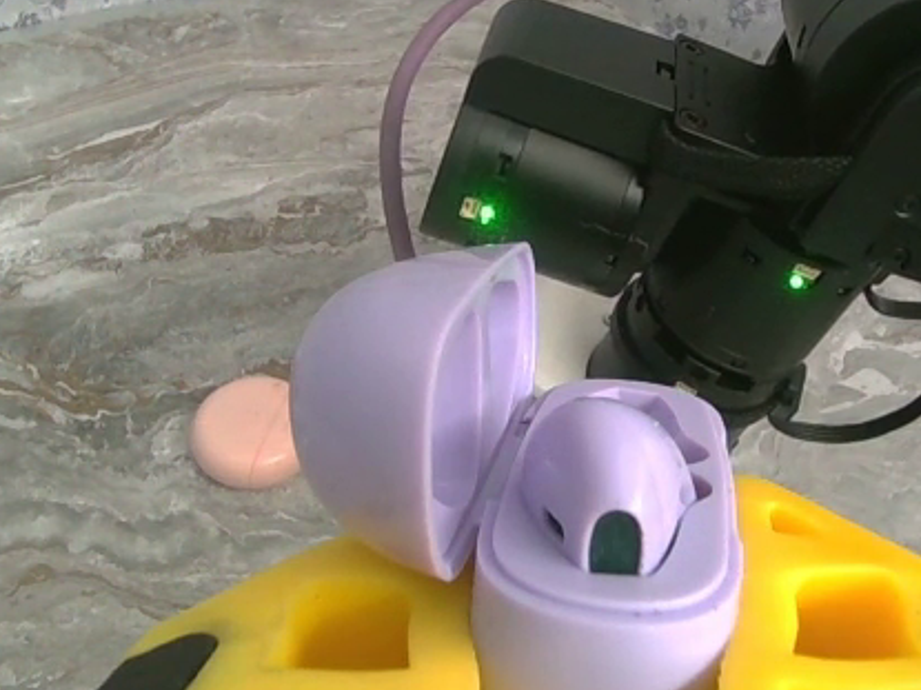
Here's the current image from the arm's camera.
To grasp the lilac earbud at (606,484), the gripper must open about 0.5 in.
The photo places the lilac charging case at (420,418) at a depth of 2.3 in.
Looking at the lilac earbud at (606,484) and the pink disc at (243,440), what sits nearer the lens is the lilac earbud.
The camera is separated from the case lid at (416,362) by 2.4 in.
